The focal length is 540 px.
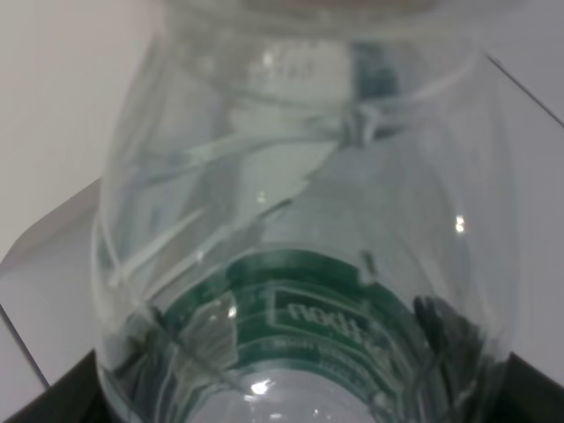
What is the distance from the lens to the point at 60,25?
0.766 ft

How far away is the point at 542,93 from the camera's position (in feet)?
1.15

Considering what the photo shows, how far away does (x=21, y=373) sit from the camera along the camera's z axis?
45.7 centimetres

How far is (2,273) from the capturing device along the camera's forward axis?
33.5cm

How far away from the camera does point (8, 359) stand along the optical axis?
0.43 metres

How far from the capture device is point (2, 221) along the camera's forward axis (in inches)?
11.87

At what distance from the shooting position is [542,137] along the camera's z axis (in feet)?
1.13
